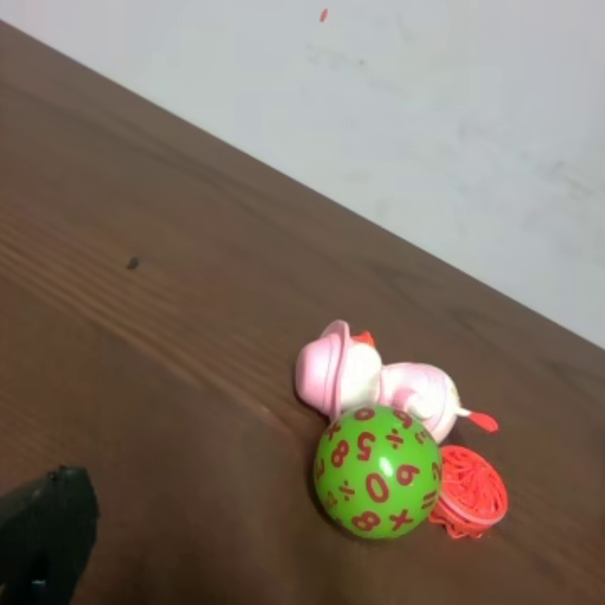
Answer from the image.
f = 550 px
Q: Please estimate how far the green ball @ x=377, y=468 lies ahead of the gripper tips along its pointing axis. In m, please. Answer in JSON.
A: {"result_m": 0.122}
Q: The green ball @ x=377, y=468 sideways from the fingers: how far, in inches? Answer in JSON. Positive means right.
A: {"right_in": 0.6}
